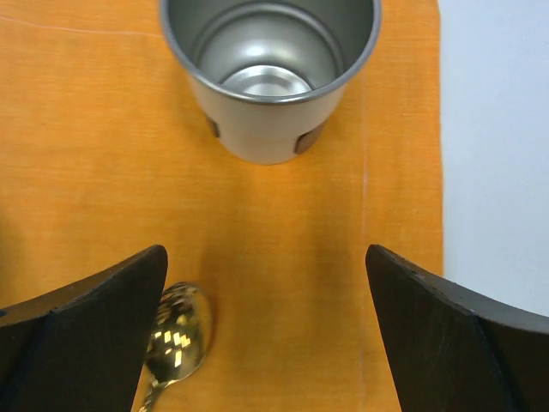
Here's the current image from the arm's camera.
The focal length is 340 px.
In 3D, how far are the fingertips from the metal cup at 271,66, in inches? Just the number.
4.5
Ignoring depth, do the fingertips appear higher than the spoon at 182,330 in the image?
yes
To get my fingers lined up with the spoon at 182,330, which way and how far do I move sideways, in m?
0.037 left
